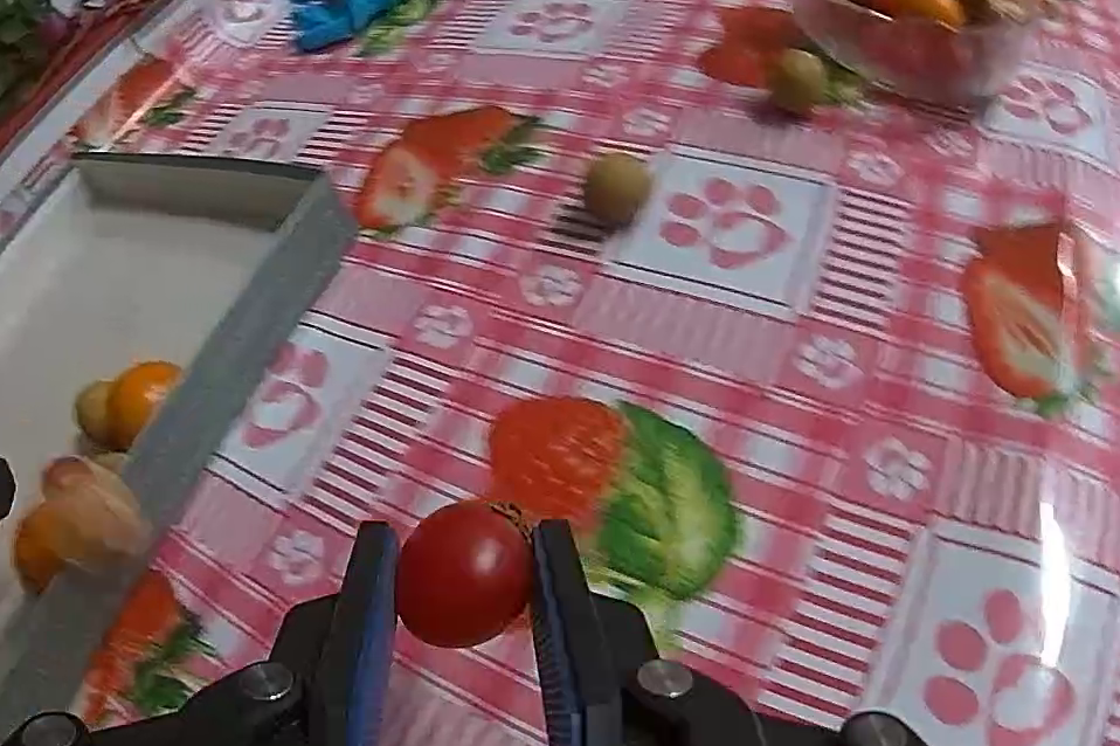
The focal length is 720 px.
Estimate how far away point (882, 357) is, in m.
0.193
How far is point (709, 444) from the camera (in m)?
0.198
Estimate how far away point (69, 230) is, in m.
0.375
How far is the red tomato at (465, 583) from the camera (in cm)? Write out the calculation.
Physical size ≈ 2.4 cm
Opposite edges: (465, 499), (465, 648)
Apparent size = 648 - 499 = 149 px
Distance = focal length × physical size / apparent size = 720 × 2.4 / 149 = 11.6 cm
